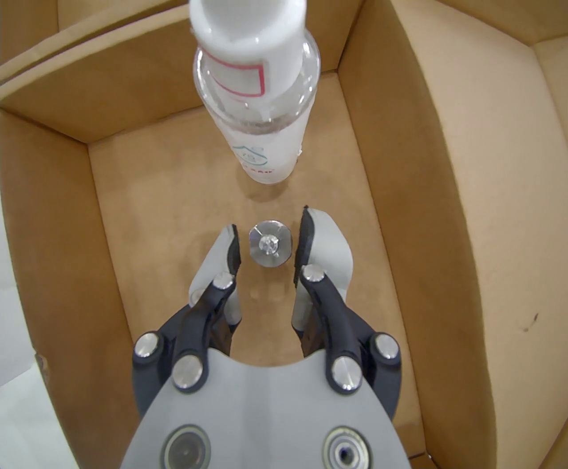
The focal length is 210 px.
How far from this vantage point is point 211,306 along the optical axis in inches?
3.06

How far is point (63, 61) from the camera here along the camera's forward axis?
96 millimetres

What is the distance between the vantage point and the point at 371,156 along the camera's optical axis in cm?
14.5

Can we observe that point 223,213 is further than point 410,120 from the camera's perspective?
Yes

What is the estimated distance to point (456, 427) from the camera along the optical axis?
11.8 cm

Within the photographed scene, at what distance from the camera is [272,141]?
0.079 metres

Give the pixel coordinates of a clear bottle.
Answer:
(257, 88)

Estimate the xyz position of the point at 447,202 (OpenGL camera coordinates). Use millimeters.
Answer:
(81, 12, -96)

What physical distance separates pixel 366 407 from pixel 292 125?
0.085 metres

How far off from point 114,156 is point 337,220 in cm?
17.9

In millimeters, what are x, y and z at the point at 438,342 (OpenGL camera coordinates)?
(99, -71, -123)

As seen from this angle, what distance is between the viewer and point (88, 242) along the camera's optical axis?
0.477ft

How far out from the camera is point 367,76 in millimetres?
124

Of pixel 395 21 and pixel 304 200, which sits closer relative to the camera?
pixel 395 21

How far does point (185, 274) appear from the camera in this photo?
6.29 inches

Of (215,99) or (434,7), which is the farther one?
(434,7)

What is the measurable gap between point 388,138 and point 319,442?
0.140 m

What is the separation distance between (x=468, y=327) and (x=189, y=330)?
0.130 m
